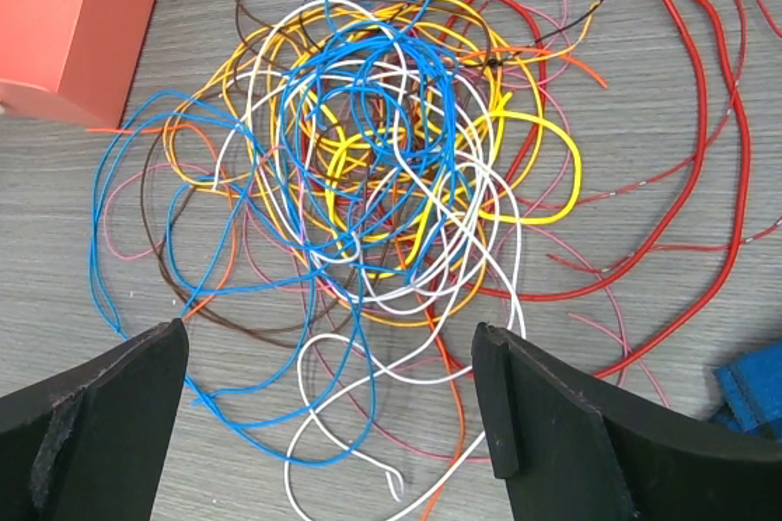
Input: find the forward offset of the blue checked cloth at 753,381 from the fingertips along the gripper's axis
[cm]
Output: 3.1
Input: Tell me whether the blue checked cloth at 753,381 is left or right of the end effector.
Output: right
